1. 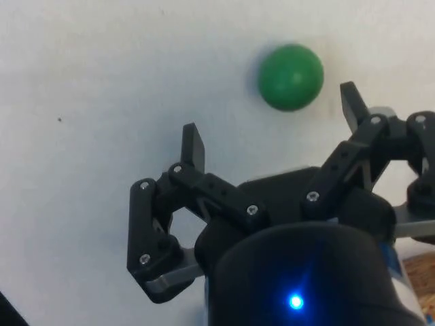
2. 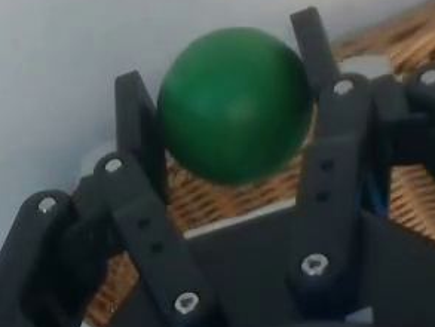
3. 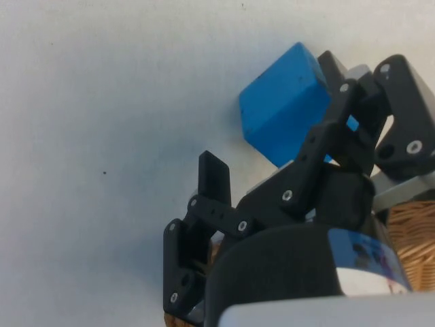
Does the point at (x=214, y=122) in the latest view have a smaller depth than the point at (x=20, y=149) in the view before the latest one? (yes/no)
yes
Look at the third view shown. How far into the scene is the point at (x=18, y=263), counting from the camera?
37.4 cm
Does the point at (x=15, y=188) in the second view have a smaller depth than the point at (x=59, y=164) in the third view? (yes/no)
no
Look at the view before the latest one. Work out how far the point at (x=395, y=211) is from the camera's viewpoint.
44.6 cm
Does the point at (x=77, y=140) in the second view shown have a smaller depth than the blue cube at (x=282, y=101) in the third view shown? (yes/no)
no
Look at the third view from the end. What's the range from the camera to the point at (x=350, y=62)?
29.5 cm
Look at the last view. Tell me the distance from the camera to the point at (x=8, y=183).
31.4 cm
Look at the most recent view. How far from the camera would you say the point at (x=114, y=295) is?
40.7 cm
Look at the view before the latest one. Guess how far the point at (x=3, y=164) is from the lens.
45.6 cm
